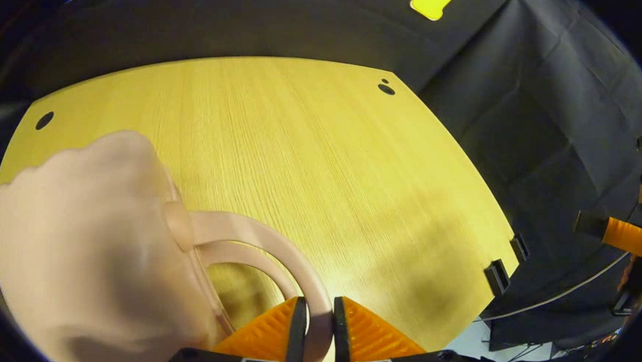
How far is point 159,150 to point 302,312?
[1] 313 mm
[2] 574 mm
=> 1
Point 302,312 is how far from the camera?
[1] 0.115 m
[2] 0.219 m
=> 1
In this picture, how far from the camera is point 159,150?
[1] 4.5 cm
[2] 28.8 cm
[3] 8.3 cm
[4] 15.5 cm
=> 2
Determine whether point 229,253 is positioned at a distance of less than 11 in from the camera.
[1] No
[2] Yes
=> 2
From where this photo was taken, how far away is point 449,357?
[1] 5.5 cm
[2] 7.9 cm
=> 1
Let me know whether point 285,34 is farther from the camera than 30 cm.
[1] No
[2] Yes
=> 2
